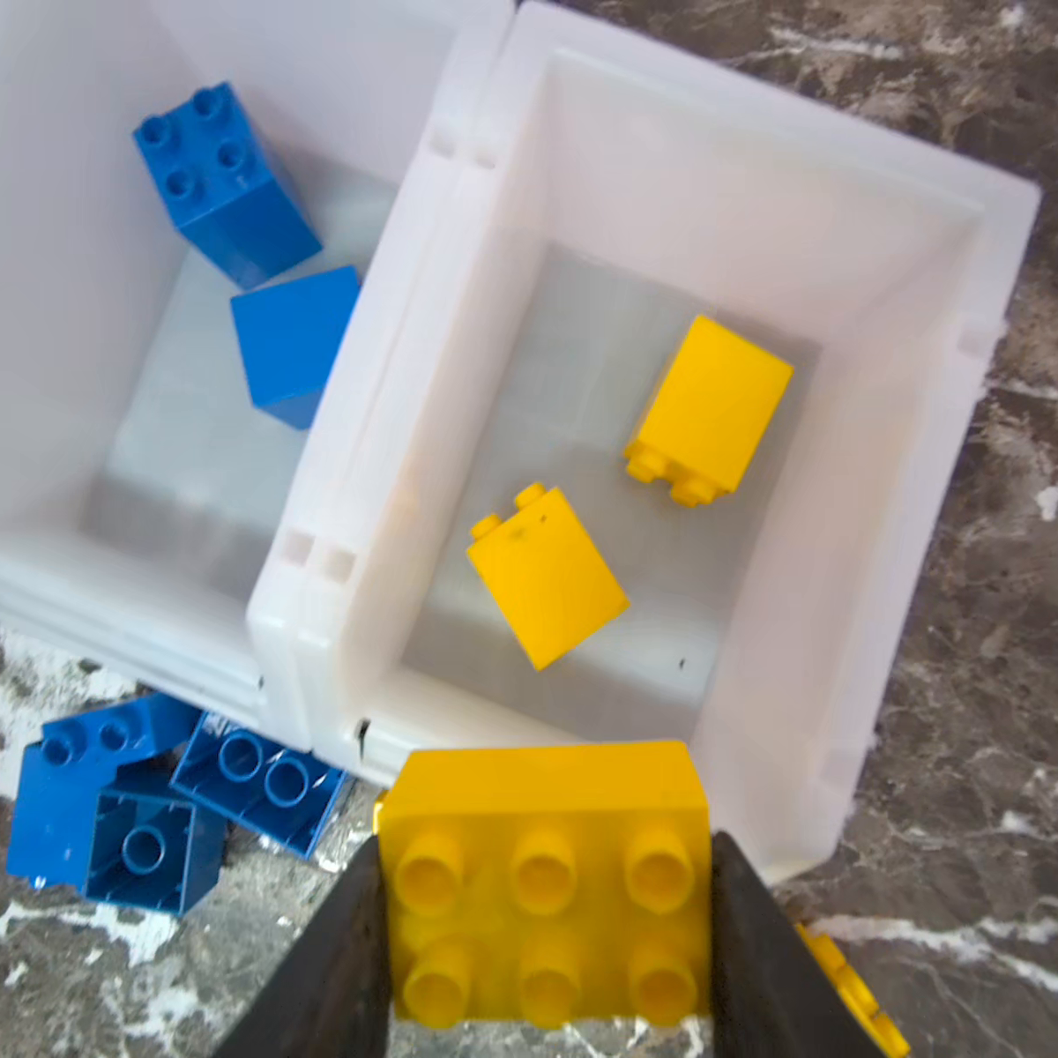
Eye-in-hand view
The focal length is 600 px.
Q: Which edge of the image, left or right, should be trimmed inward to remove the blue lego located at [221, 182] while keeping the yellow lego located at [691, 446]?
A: left
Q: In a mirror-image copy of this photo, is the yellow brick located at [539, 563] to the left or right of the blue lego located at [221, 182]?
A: left
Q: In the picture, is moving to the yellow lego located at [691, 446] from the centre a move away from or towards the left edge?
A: away from
